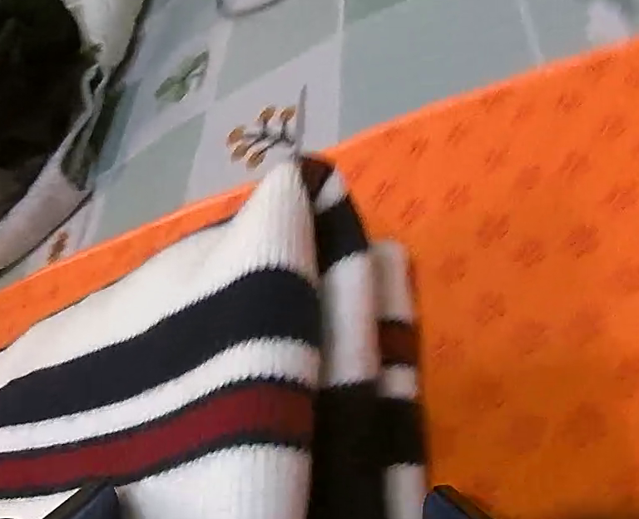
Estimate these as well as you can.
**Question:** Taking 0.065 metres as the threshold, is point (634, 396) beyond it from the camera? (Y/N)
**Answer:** Y

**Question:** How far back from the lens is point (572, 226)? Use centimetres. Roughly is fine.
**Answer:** 18 centimetres

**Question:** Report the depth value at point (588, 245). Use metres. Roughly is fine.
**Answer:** 0.18 metres

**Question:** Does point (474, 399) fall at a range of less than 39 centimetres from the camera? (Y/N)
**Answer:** Y

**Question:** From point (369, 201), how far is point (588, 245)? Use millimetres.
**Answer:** 93 millimetres

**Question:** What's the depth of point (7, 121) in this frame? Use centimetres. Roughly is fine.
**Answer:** 40 centimetres

